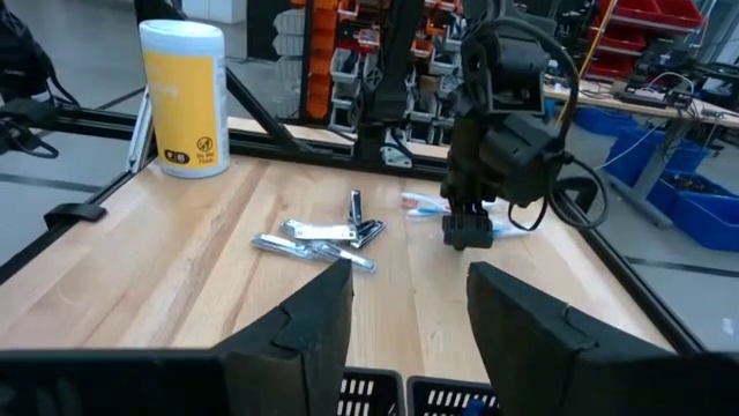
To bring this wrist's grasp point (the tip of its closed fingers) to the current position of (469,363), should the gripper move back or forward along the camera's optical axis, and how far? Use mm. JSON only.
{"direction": "forward", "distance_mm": 257}

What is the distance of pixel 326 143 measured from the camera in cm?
73.6

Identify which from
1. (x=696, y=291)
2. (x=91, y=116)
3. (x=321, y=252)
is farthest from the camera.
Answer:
(x=696, y=291)

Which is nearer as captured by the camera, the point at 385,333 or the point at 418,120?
the point at 385,333

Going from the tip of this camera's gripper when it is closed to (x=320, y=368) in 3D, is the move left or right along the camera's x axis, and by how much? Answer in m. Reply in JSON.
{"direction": "left", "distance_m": 0.020}

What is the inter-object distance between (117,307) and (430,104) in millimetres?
2151

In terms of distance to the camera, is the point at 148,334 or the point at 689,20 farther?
the point at 689,20

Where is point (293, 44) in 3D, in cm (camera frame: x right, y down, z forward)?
(-53.1, -112.6, 253.9)

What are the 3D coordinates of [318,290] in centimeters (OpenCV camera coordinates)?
(-1.2, 1.8, 8.2)

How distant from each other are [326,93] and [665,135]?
239.6 cm

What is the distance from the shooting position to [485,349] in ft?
0.30

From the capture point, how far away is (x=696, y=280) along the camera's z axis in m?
2.04

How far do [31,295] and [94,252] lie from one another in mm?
71

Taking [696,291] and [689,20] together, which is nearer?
[696,291]

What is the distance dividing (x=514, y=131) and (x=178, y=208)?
43.8cm

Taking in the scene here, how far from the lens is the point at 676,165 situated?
9.358 ft

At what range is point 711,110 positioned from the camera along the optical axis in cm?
232.5

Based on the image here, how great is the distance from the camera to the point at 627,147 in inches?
118.34

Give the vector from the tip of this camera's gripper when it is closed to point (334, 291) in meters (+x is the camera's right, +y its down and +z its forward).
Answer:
(-0.019, -0.001, -0.028)

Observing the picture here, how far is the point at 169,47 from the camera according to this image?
480 mm

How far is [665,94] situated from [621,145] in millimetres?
748

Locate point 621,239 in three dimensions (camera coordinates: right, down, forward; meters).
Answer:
(1.565, 0.191, 2.310)

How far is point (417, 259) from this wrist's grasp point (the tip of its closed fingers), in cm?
39.3

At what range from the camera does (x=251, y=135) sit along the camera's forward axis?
0.71 meters

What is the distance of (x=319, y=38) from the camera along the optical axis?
2.47m

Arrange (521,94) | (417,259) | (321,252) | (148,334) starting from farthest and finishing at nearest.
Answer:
(417,259), (321,252), (521,94), (148,334)

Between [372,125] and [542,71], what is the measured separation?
0.33 meters
